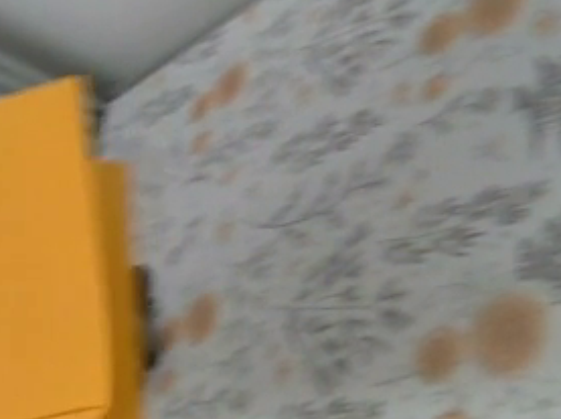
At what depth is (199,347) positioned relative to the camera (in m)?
0.572

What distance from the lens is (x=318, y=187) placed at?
20.83 inches

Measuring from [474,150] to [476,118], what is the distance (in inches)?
0.77

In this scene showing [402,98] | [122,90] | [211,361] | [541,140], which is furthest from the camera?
[122,90]

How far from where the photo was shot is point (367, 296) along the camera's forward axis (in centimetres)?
45.9

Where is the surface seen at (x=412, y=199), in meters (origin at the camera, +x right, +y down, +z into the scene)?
(0.075, -0.006, 0.459)

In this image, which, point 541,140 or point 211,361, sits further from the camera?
point 211,361

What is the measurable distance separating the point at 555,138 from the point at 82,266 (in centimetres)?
26.4

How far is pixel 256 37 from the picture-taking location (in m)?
0.663

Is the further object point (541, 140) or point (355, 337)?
point (355, 337)

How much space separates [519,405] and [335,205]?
0.189 meters

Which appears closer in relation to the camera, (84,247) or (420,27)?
(84,247)

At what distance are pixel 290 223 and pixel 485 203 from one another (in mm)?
158

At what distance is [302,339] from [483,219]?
13.9 cm

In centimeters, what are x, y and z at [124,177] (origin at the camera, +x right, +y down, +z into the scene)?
(-4.9, -1.0, 25.0)

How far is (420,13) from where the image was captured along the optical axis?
1.677 ft

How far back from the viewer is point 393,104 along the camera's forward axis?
1.639 ft

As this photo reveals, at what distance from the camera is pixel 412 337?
42.3 cm

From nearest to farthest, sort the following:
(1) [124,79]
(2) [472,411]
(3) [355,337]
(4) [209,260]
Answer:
1. (2) [472,411]
2. (3) [355,337]
3. (4) [209,260]
4. (1) [124,79]

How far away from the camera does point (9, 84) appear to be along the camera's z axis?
0.859 metres

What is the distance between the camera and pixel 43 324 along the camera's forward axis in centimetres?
22.1

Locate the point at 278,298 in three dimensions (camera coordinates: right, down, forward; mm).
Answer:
(-1, 58, 521)

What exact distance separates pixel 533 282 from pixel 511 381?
4.8cm
